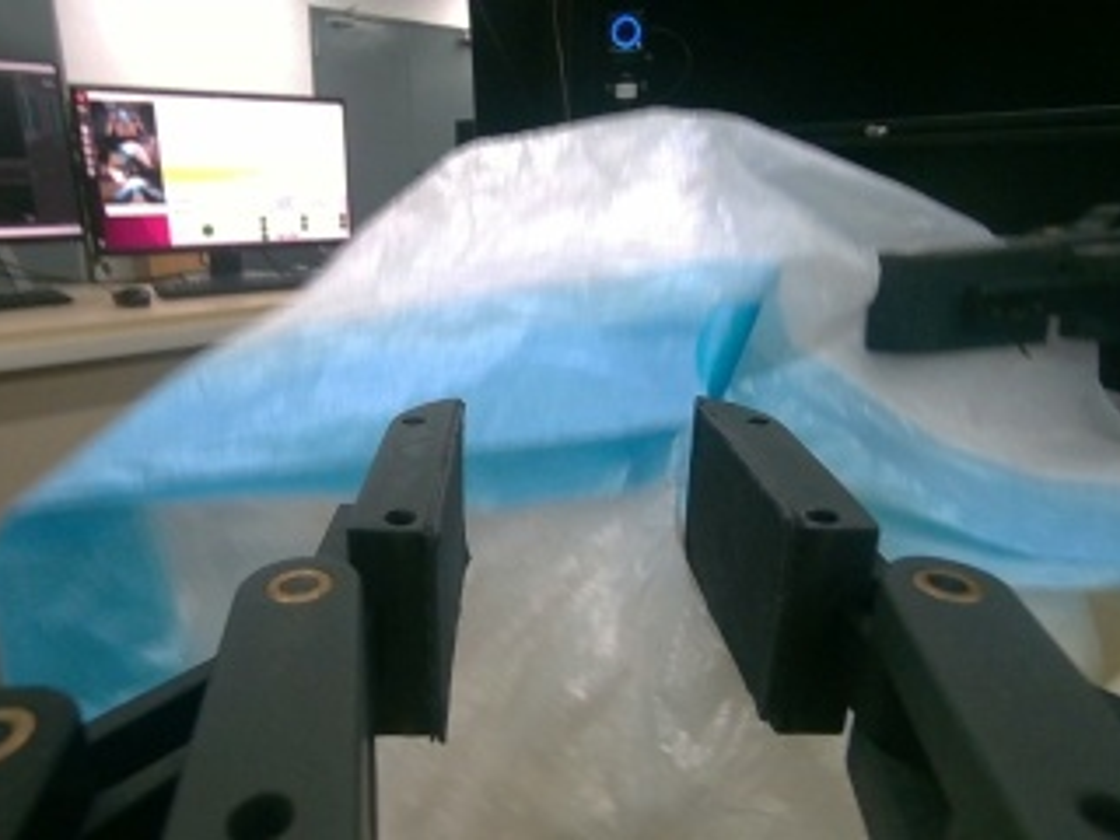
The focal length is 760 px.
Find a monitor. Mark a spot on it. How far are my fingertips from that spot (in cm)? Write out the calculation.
Where the fingertips would meet: pixel (567, 469), depth ≈ 11.4 cm
Monitor: pixel (208, 166), depth ≈ 169.1 cm
Ahead = object depth − fingertip depth = 169.1 − 11.4 = 157.7 cm
Right of the fingertips ≈ -66.7 cm
Down from the fingertips ≈ -57.3 cm
Distance = √(ahead² + right² + down²) = √(157.7² + (-66.7)² + (-57.3)²) = 180.6 cm
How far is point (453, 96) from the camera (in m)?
4.846
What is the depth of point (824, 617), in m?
0.076
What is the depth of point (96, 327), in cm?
134.0
